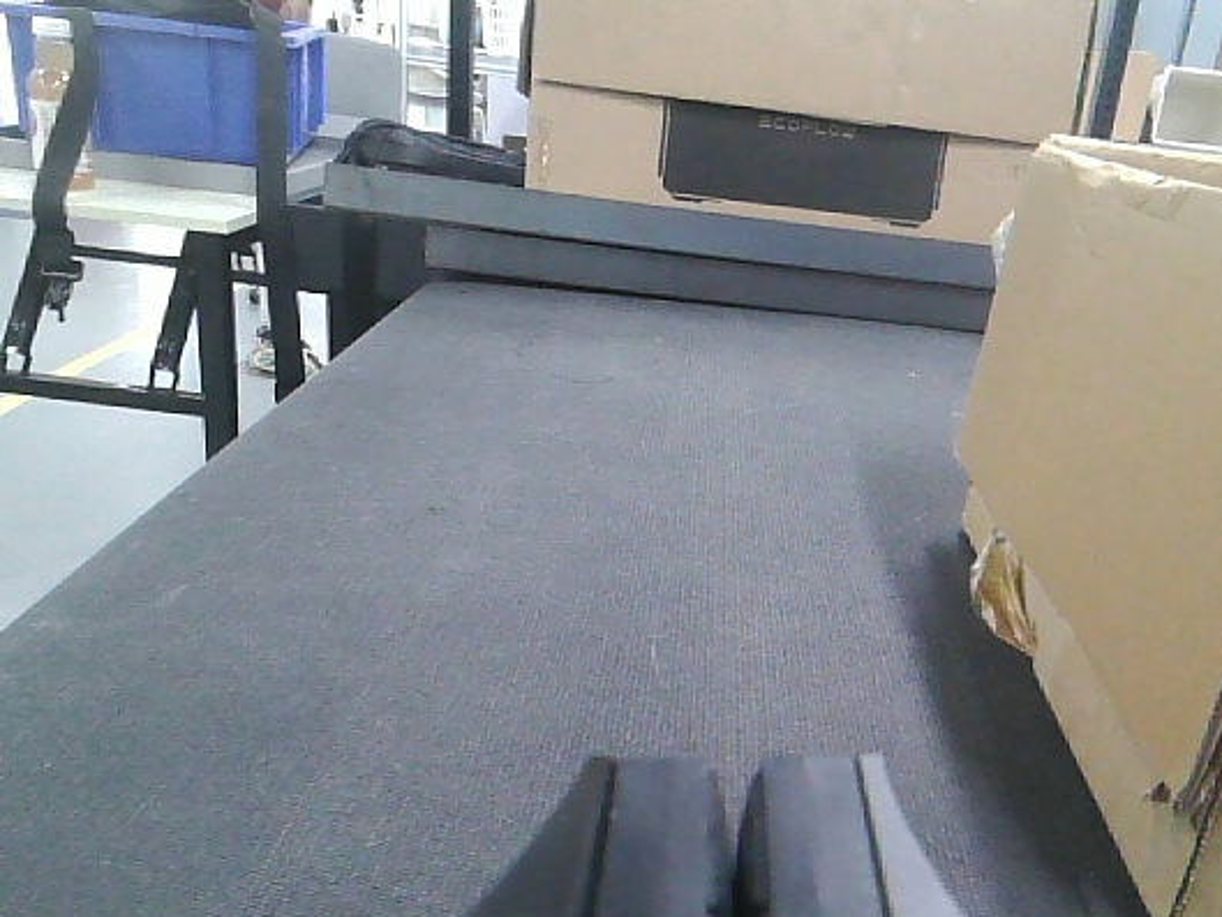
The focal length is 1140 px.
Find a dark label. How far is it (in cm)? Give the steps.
Pixel: (802, 165)
Endpoints: (663, 146), (938, 179)
Span in pixels = sqrt((938 - 663)**2 + (179 - 146)**2) = 277 px
True span ~ 23.7 cm
Depth = focal length * true span / span in pixels = 1140 * 23.7 / 277 = 97.5 cm
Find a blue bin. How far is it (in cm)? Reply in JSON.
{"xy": [172, 79], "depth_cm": 131.4}
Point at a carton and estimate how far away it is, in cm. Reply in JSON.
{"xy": [1158, 416], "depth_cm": 34.6}
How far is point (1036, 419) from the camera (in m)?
0.46
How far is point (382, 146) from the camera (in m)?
1.32
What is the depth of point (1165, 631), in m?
0.33
